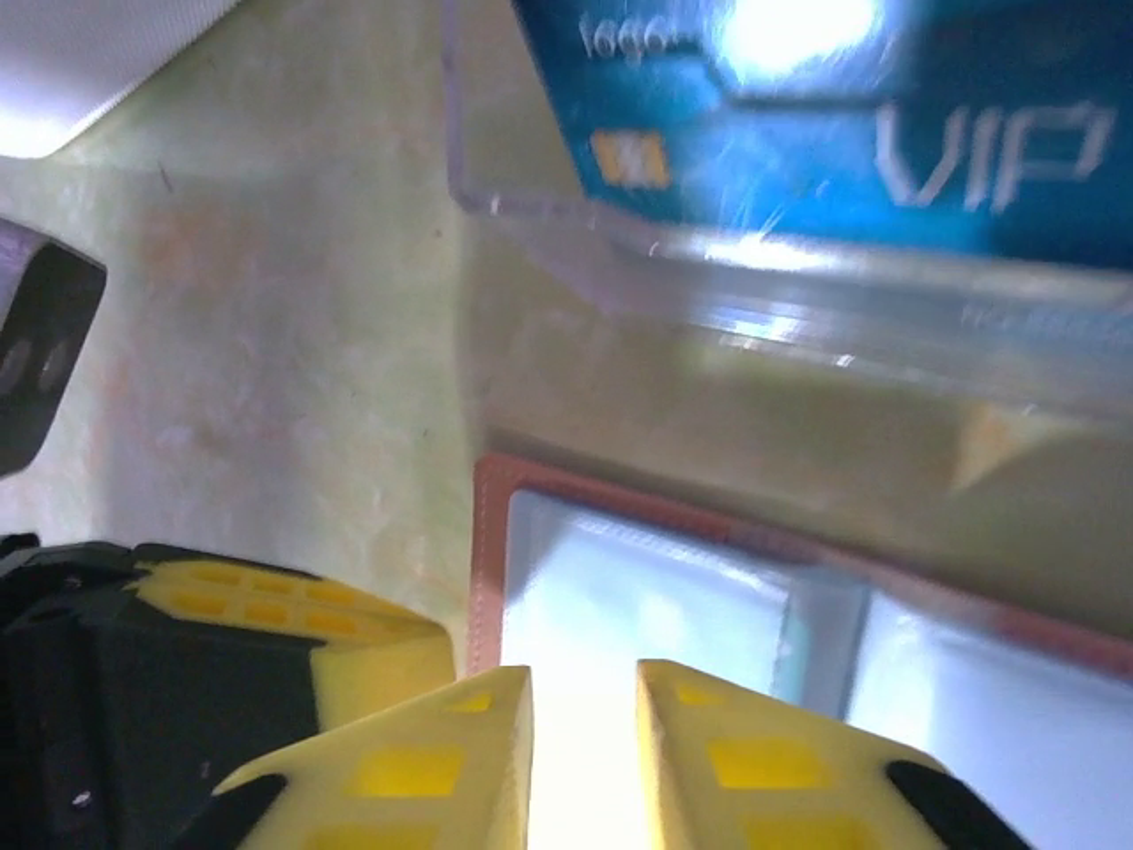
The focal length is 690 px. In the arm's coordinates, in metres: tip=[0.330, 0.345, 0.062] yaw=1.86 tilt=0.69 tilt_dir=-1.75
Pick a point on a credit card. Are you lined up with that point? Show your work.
Credit card: pixel (850, 124)
Spot straight below the gripper: (697, 613)
Error right in the picture ≈ 0.029 m
Error up in the picture ≈ 0.071 m
Picture right, in the arm's axes = (cos(yaw), sin(yaw)) = (cos(1.86), sin(1.86)) = (-0.285, 0.958)
Picture up, in the arm's axes = (-sin(yaw), cos(yaw)) = (-0.958, -0.285)
Move = error right × picture right + error up × picture up = 0.029 × (-0.285, 0.958) + 0.071 × (-0.958, -0.285) = (-0.076, 0.008) m
Target = tip + move = (0.330, 0.345) + (-0.076, 0.008) = (0.254, 0.353) m
Length of the move = √((-0.076)² + 0.008²) = 0.076 m
Lined up (within 0.02 m)? 0.076 ≥ 0.02, so no
